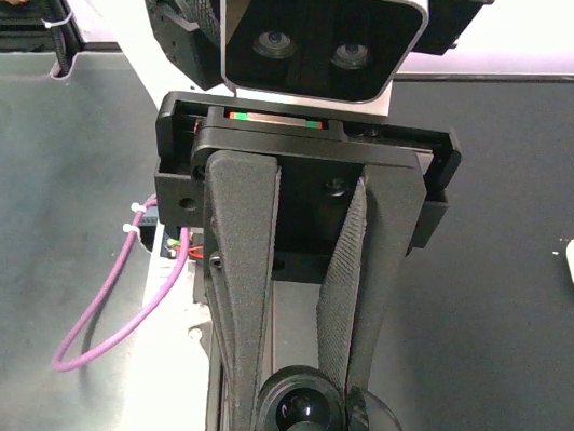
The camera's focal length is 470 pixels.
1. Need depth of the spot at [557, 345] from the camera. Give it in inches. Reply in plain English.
Seen from the camera, the spot at [557, 345] lies at a depth of 17.5 in.
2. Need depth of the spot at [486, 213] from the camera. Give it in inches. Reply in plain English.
Seen from the camera, the spot at [486, 213] lies at a depth of 20.8 in.
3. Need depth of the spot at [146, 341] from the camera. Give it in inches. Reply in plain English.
Seen from the camera, the spot at [146, 341] lies at a depth of 17.6 in.
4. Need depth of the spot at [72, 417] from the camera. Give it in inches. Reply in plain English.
Seen from the camera, the spot at [72, 417] lies at a depth of 16.1 in.
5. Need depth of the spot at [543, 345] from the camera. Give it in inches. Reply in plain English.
Seen from the camera, the spot at [543, 345] lies at a depth of 17.5 in.
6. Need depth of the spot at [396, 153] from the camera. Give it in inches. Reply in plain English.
Seen from the camera, the spot at [396, 153] lies at a depth of 5.6 in.
